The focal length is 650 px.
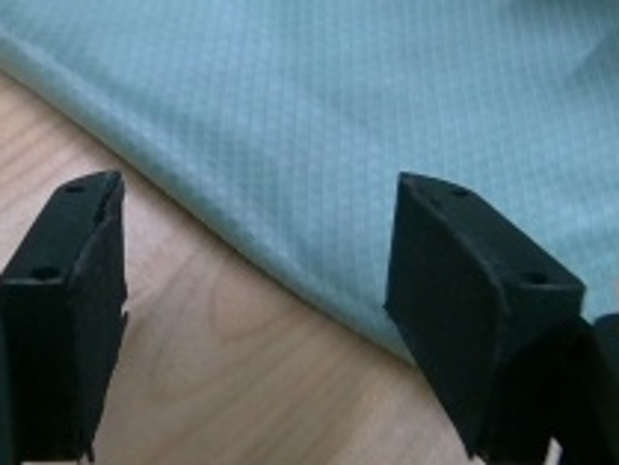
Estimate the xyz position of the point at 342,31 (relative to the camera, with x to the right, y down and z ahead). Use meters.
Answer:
(0.007, -0.047, 0.151)

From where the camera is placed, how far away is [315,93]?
0.141 meters

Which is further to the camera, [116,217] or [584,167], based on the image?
[584,167]

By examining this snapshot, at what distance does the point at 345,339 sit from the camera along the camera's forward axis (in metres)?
0.120

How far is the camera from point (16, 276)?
0.067m

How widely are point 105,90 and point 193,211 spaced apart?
35 mm

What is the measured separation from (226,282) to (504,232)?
0.054m

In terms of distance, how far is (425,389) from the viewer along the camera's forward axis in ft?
0.390

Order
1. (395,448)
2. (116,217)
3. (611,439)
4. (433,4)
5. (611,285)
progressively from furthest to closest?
(433,4), (611,285), (395,448), (116,217), (611,439)

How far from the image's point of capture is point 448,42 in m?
0.156

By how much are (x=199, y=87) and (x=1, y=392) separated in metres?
0.094

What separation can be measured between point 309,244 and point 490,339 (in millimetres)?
56

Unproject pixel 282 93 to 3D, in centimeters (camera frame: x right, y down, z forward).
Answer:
(-0.6, -3.0, 14.0)

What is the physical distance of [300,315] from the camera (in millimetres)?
120

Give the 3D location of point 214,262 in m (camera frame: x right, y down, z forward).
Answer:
(-0.018, 0.006, 0.121)

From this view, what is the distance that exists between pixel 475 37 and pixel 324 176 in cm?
5.7

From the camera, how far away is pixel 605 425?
66 mm

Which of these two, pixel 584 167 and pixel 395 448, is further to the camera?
pixel 584 167

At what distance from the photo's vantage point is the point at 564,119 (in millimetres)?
153

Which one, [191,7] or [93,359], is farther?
[191,7]

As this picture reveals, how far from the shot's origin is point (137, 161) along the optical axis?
0.125 m

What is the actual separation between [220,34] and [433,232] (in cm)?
8.2

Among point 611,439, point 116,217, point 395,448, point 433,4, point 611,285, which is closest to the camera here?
point 611,439
